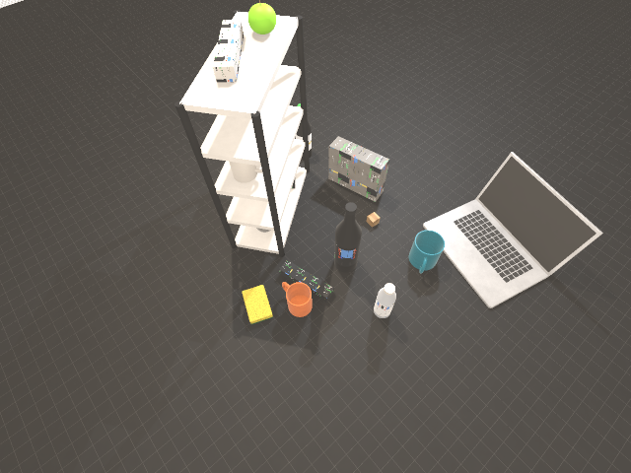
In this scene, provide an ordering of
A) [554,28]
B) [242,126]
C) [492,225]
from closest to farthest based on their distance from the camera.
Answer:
[242,126] → [492,225] → [554,28]

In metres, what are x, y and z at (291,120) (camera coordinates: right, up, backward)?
(-0.076, 0.363, -1.181)

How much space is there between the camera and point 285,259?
125.3 centimetres

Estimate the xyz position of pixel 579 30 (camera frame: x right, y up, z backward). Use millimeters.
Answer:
(1369, 1072, -1957)

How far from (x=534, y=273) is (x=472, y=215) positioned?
270 mm

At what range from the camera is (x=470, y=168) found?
1.456 m

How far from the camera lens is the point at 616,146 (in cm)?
150.3

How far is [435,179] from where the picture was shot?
1.427m

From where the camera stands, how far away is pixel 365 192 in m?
1.368

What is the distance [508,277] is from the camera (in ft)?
3.900

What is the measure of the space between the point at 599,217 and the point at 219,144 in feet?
4.276

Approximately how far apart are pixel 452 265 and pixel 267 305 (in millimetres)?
607

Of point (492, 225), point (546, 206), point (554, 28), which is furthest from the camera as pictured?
point (554, 28)

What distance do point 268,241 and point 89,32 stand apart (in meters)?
1.728

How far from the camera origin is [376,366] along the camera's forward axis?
3.483 feet

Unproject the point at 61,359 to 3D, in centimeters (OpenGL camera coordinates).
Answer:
(-73.3, -35.5, -108.9)

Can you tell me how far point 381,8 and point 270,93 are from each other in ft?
4.856

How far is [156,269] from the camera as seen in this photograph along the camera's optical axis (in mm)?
1242

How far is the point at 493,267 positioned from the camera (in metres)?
1.207

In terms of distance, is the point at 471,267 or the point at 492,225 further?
the point at 492,225

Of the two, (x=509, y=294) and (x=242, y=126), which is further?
(x=509, y=294)

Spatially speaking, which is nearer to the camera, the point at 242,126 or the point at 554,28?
the point at 242,126

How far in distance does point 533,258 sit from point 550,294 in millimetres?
120
